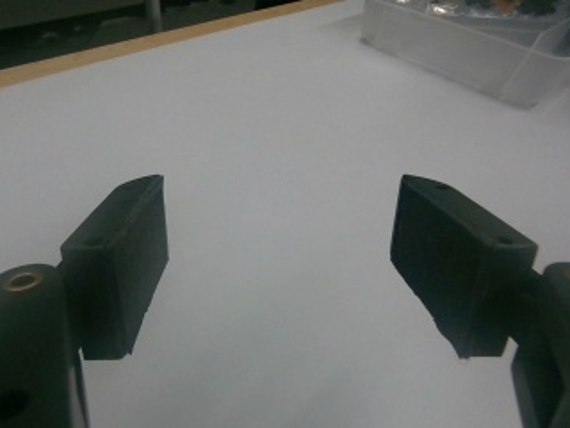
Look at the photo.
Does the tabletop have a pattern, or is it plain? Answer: The tabletop surface is plain white with no printed pattern.
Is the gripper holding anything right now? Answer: No, the gripper is open and there is nothing between its fingers.
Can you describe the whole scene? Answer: Two dark gripper fingers are spread open over a mostly empty white tabletop with a wood-coloured edge. A clear plastic bin with some items in it sits at the top right, and the area beyond the table is dark.
What's the z-distance of the spot at column 480, row 238 from the camera? Tell me briefly. Answer: Approximately 7.8 centimetres.
What's nearer the camera in this picture, the spot at column 73, row 50 or the spot at column 494, row 54? Tell me briefly. Answer: The spot at column 494, row 54, I think.
I want to know how far the spot at column 371, row 188 is from the camera. Tell me briefly. Answer: Depth: 28.0 centimetres.
